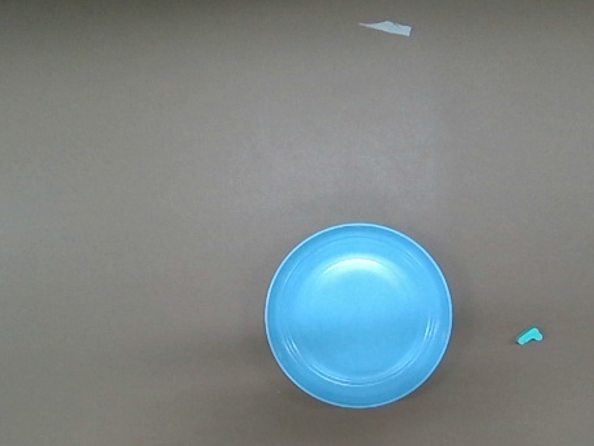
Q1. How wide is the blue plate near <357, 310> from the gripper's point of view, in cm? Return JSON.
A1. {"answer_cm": 19.6}

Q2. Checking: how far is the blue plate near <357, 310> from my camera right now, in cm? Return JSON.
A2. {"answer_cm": 54.4}

